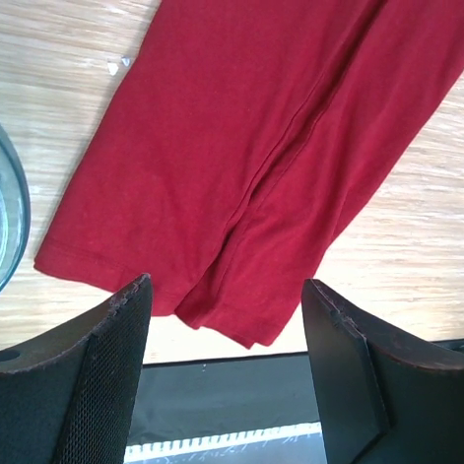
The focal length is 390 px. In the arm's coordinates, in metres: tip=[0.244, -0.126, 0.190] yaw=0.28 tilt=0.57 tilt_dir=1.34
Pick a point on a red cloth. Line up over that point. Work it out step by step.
Red cloth: pixel (260, 117)
Going straight down, the gripper lands at: (164, 181)
Offset right in the picture ≈ 0.079 m
Offset up in the picture ≈ 0.047 m
Picture right, in the arm's axes = (cos(yaw), sin(yaw)) = (cos(0.28), sin(0.28)) = (0.961, 0.276)
Picture up, in the arm's axes = (-sin(yaw), cos(yaw)) = (-0.276, 0.961)
Move = offset right · picture right + offset up · picture up = 0.079 · (0.961, 0.276) + 0.047 · (-0.276, 0.961) = (0.063, 0.067) m
Target = tip + move = (0.244, -0.126) + (0.063, 0.067) = (0.307, -0.059) m
Length of the move = √(0.063² + 0.067²) = 0.092 m
Lined up before moving (within 0.02 m)? 0.092 ≥ 0.02, so no
